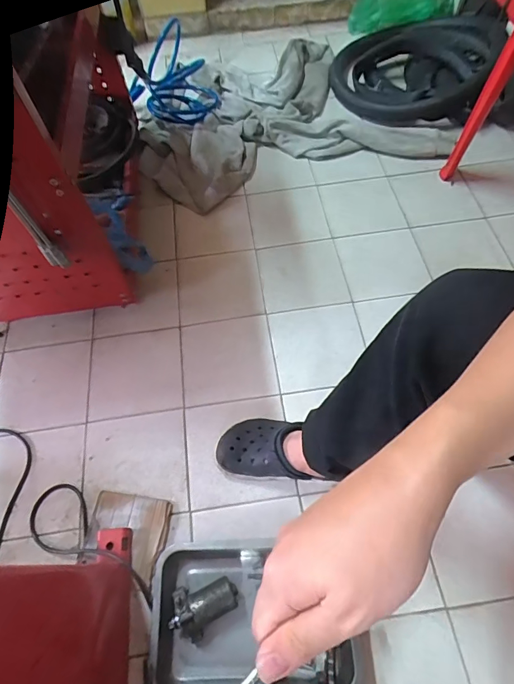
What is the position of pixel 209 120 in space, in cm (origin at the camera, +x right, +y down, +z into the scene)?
(-14.9, -70.2, 129.2)

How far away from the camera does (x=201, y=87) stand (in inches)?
54.08

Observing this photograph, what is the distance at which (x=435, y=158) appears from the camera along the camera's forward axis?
118.8cm

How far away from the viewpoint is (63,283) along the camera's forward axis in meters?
0.82

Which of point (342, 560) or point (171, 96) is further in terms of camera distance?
point (171, 96)

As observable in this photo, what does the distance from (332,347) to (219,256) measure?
391 millimetres

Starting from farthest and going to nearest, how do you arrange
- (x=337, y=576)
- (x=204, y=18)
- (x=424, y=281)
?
(x=204, y=18) → (x=424, y=281) → (x=337, y=576)

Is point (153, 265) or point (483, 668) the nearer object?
point (483, 668)

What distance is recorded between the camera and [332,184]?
1.17 meters

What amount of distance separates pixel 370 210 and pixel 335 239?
186 millimetres

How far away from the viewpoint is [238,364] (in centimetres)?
89.0

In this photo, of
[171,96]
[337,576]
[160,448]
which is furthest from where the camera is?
[171,96]

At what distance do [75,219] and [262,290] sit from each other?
434 mm

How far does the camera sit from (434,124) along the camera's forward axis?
1241 mm

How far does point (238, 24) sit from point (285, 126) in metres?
0.86

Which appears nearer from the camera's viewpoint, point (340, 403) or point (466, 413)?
point (466, 413)

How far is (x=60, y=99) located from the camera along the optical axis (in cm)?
72.5

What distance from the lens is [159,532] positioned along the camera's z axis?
0.74 m

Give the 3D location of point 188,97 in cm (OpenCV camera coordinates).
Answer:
(-23.3, -82.6, 138.3)

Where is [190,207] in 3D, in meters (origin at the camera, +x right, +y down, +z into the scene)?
(-0.188, -0.378, 1.151)

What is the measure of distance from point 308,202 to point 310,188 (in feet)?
0.18

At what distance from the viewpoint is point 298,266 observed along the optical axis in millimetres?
1011

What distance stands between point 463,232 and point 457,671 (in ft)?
3.07
